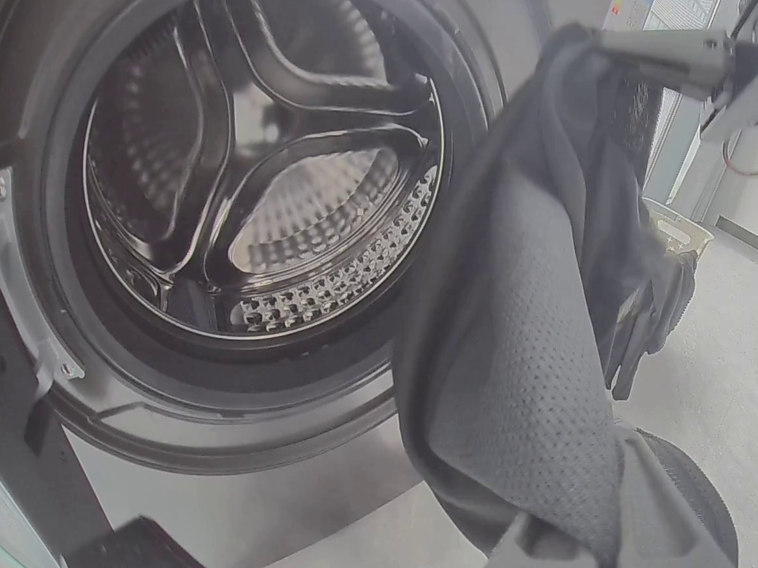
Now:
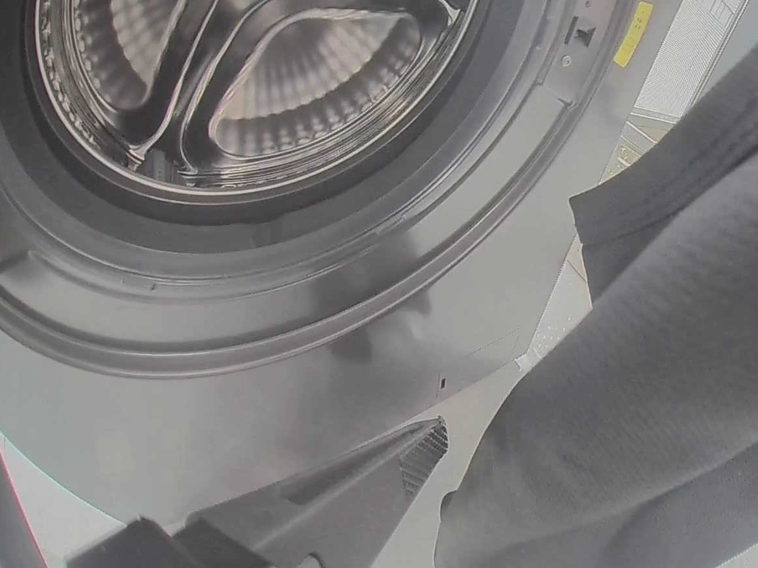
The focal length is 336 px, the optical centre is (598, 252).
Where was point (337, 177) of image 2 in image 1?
[353, 316]
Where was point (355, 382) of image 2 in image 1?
[377, 458]
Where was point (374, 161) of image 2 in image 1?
[379, 302]
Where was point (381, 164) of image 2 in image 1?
[385, 304]
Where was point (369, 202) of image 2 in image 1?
[383, 341]
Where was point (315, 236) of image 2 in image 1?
[349, 368]
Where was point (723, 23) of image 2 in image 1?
hidden
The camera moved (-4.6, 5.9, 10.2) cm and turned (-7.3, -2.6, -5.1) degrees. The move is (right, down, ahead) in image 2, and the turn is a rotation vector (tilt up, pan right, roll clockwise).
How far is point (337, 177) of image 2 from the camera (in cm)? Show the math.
Same point in image 1: (353, 316)
Lens distortion: too large to triangulate
Depth: about 20.5 cm
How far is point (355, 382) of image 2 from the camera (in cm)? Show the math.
Same point in image 1: (377, 458)
Lens distortion: too large to triangulate
Depth: about 24.9 cm
